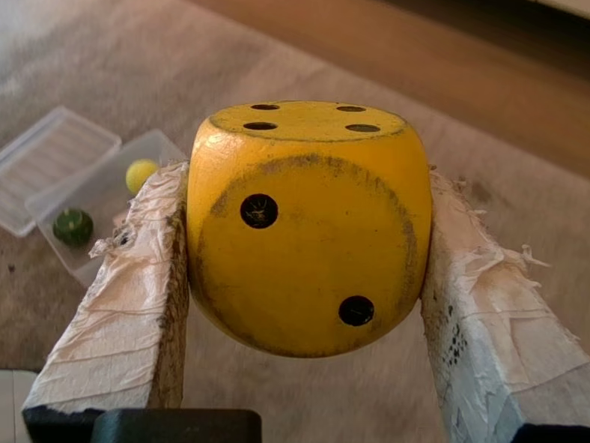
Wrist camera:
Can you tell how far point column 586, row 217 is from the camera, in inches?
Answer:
36.1 inches
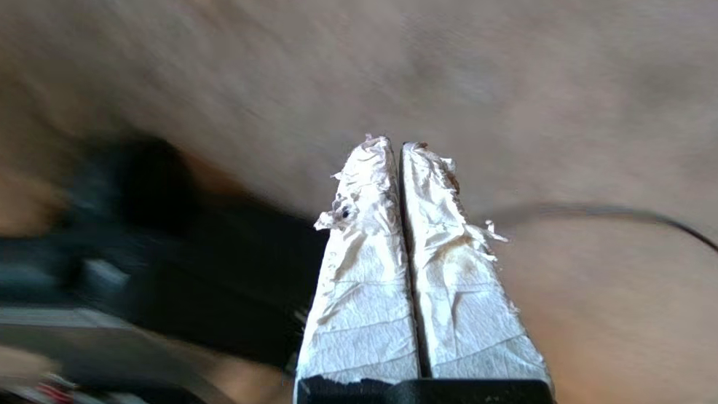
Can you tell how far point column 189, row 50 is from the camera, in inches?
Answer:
17.2 inches
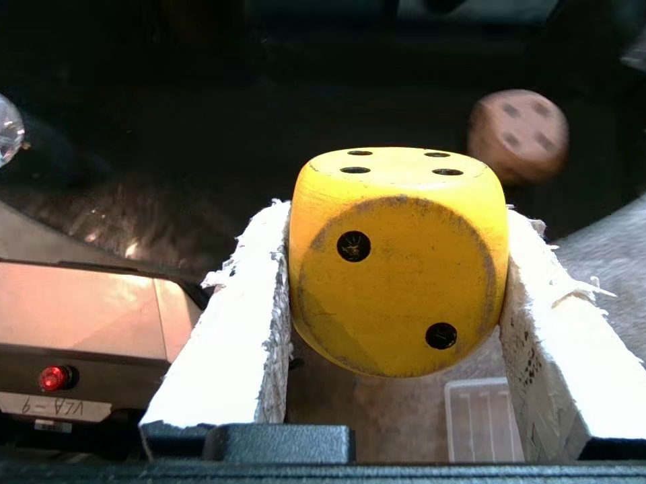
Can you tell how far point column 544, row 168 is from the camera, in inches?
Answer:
11.2 inches
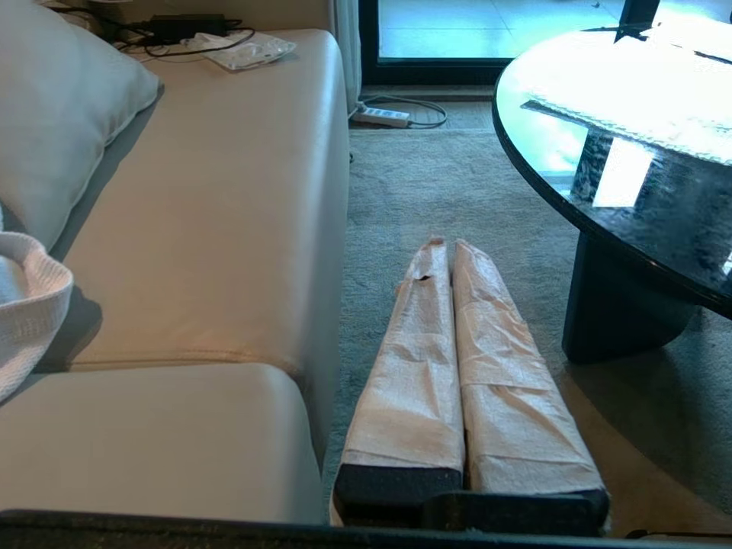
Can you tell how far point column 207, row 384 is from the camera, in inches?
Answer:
15.4 inches
